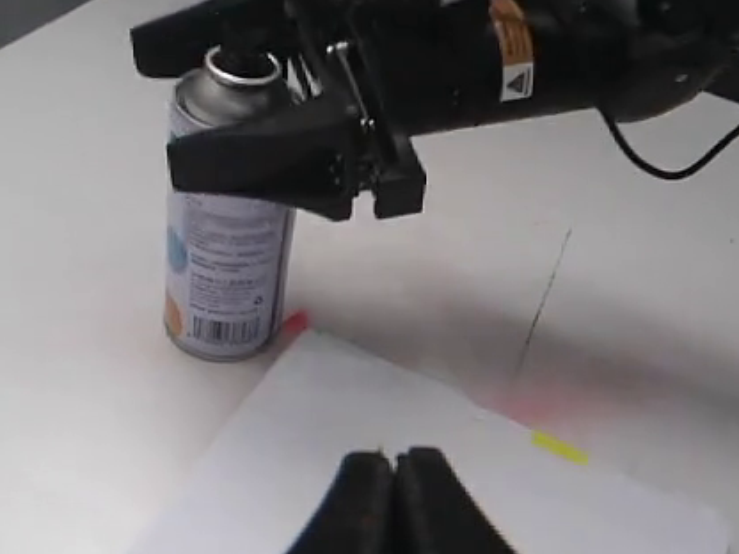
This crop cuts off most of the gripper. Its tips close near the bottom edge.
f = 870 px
Q: Determine the left-right offset of the spray can from the fingertips. Roughly is fine. Say it as you would aloud.
A: seventy-two millimetres left
Q: Should the end effector go left or right so it's aligned with the paper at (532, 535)?
A: right
Q: what's the forward distance to the spray can from the fingertips along the gripper's axis
Roughly is fine. Say it as you would aloud.
A: two hundred seventy-nine millimetres
Q: How far forward must the end effector still travel before its fingertips draw level with the paper? Roughly is fine. Say it as you would aloud.
A: two hundred thirty-nine millimetres
